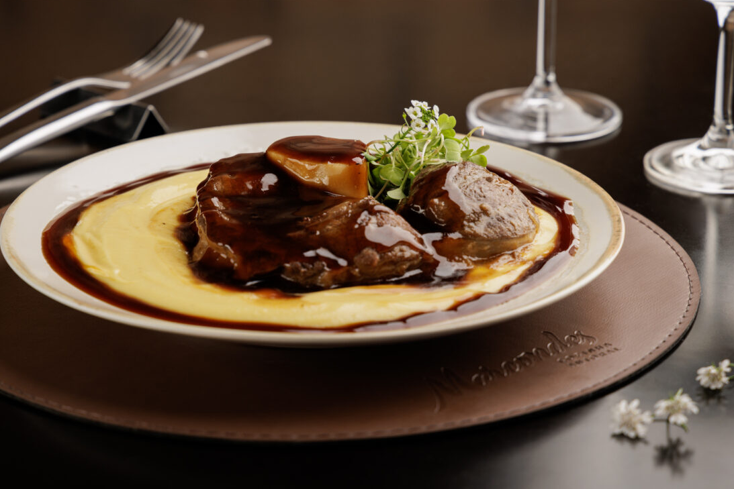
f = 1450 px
Can you estimate how long the glazed meat piece at (296, 231) is in meters? Return JSON. Answer: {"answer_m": 0.101}
Ranking the glazed meat piece at (296, 231) and the stainless steel knife by distance from the camera, which comes out farther? Return JSON. Answer: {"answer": "stainless steel knife"}
